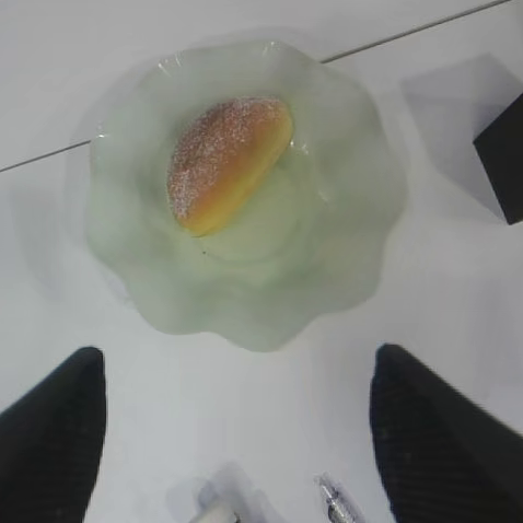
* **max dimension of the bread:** 4.3 inches
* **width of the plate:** 8.4 inches
